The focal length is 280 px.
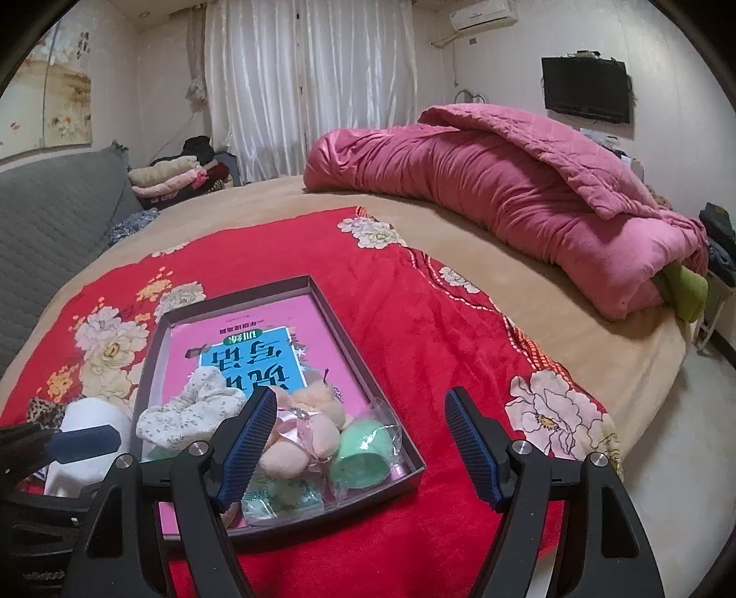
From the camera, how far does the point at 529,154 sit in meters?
0.433

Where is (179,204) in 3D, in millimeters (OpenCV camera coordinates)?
(-1139, -688, 1394)

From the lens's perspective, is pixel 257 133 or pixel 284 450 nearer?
pixel 284 450

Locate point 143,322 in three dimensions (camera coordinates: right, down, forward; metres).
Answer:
(-0.379, 0.013, 0.382)

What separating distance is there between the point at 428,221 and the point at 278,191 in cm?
79.8

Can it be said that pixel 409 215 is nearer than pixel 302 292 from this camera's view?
No

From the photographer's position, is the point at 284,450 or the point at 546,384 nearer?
the point at 284,450

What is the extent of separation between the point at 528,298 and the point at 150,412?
0.473 m

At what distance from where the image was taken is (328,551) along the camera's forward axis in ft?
0.440

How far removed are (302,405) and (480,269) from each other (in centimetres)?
38.0

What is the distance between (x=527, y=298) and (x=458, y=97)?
133.14 inches

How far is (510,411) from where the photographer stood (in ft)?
0.719

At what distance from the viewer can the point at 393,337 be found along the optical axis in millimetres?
307

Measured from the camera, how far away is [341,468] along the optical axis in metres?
0.158

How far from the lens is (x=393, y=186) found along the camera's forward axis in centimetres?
86.9

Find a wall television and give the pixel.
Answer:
[584, 90]

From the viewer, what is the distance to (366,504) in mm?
154

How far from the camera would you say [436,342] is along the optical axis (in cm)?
30.1
